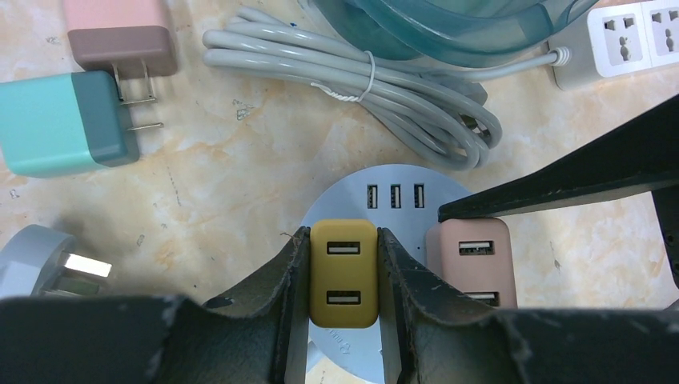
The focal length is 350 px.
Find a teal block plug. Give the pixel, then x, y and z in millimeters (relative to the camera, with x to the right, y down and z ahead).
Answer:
[64, 123], at (-121, -30, 148)

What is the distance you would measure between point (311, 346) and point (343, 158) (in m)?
0.11

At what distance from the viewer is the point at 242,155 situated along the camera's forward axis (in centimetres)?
19.4

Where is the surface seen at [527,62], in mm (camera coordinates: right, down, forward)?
(128, -91, 242)

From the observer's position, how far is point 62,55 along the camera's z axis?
0.17 metres

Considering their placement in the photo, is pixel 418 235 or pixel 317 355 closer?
pixel 418 235

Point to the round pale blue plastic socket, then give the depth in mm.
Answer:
(443,188), 179 mm

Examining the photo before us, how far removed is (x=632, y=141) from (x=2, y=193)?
247 mm

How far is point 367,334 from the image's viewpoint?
0.560 feet

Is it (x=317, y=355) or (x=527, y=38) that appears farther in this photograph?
(x=317, y=355)

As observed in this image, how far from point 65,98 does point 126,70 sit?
1.20 inches

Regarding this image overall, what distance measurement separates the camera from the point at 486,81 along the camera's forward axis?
0.24 m

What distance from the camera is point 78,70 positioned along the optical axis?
17.3 centimetres

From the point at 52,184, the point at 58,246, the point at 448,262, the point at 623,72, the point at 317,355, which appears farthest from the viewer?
the point at 623,72

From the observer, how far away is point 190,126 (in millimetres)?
187

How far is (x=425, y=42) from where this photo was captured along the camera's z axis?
13.9 cm

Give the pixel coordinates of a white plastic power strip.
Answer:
(616, 41)

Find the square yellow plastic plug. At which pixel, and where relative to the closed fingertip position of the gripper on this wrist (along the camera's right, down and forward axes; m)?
(343, 274), offset (-0.001, 0.011, -0.023)

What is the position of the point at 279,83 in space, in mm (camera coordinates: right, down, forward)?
(-38, -64, 203)

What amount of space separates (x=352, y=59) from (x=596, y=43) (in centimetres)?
18.1

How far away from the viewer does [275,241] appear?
19.7 centimetres

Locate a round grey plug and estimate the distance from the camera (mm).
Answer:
[49, 265], 144 mm
